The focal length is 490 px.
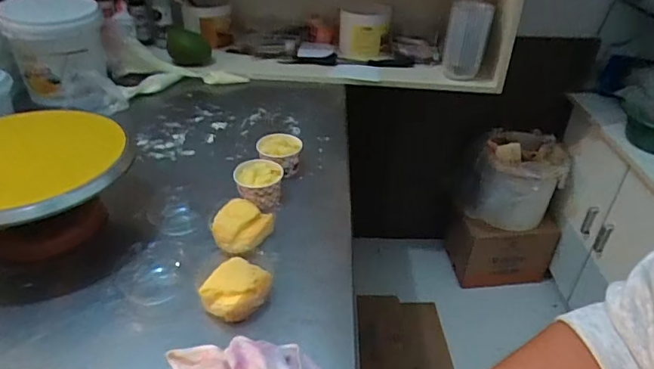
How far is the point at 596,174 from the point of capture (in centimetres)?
163.2

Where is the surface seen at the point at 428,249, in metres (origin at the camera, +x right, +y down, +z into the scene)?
(0.419, 0.266, 2.006)

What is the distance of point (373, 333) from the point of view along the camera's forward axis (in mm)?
1589

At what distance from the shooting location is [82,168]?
0.71m

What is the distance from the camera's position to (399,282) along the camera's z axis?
6.023 feet

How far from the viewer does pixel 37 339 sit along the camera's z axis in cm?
59.1

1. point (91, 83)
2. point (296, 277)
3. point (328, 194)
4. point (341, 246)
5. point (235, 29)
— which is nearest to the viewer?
point (296, 277)

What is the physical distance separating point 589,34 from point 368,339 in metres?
1.25

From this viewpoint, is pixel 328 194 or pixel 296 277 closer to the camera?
pixel 296 277

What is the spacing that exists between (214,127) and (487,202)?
3.270ft

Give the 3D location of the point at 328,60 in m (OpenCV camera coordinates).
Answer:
(0.003, -0.337, 1.317)

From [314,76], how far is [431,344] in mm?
943

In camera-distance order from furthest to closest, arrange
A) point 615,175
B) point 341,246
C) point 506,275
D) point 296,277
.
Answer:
point 506,275 → point 615,175 → point 341,246 → point 296,277

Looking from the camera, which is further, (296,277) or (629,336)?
(296,277)

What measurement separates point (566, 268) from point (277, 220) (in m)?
1.44

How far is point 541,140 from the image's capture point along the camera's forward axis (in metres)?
1.75

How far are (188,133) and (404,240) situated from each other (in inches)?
49.02

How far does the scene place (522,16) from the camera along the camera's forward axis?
1.42m

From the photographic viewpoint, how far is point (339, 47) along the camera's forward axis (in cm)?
132.1

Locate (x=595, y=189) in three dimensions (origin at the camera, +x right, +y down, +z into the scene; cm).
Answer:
(90.7, 1.7, 164.2)

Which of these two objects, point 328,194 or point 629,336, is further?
point 328,194

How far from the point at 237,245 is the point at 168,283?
0.348 ft

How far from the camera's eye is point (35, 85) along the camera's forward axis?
3.412ft
